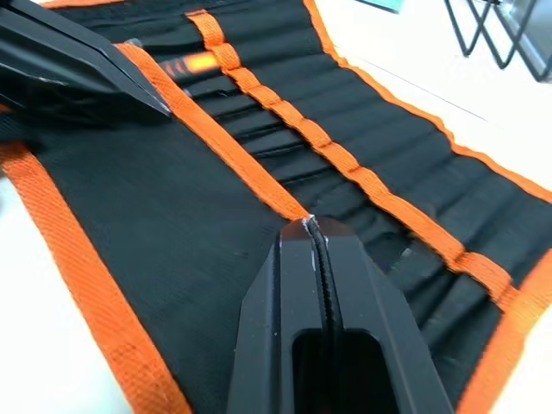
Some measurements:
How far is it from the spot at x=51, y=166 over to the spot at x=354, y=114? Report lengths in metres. 0.124 m
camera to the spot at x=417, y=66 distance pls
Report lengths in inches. 8.1 in
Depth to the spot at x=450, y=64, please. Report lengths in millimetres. 222 mm
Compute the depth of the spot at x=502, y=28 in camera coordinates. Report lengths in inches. 10.4 in
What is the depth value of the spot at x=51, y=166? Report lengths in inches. 4.4 in
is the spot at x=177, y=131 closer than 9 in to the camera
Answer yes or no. Yes
